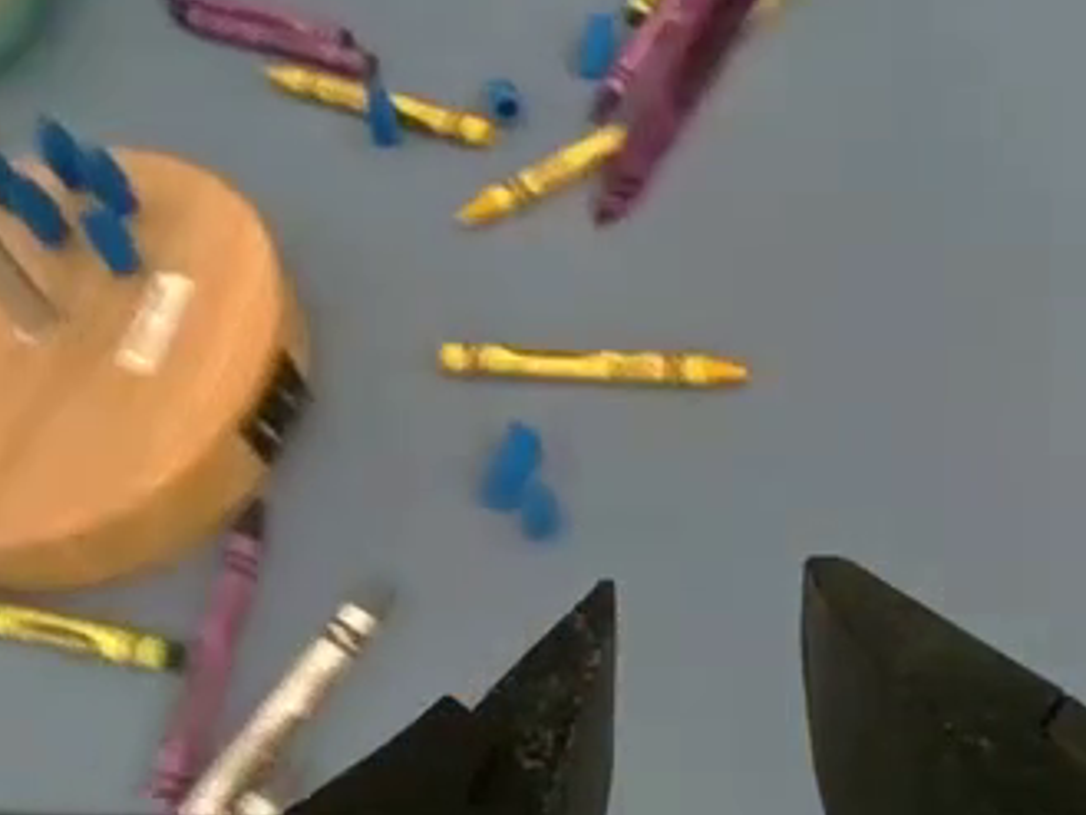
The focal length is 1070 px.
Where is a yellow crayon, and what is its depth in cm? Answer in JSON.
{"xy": [592, 367], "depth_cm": 32.4}
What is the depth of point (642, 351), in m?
0.332
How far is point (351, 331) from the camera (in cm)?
34.1
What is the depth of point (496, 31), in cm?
40.8
